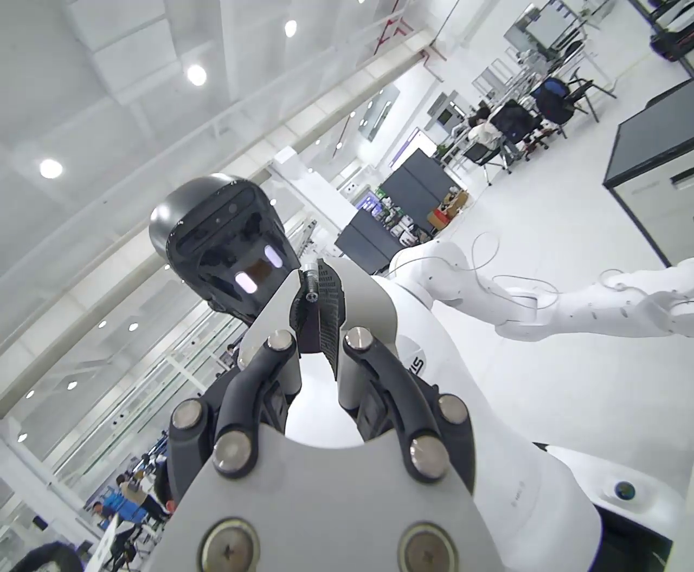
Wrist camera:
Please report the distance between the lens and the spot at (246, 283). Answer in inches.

13.6

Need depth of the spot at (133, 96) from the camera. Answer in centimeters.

289.6

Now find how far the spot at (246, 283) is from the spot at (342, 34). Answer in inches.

242.7

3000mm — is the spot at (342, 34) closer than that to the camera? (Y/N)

N

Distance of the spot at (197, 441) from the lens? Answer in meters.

0.064

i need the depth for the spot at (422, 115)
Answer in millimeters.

6042

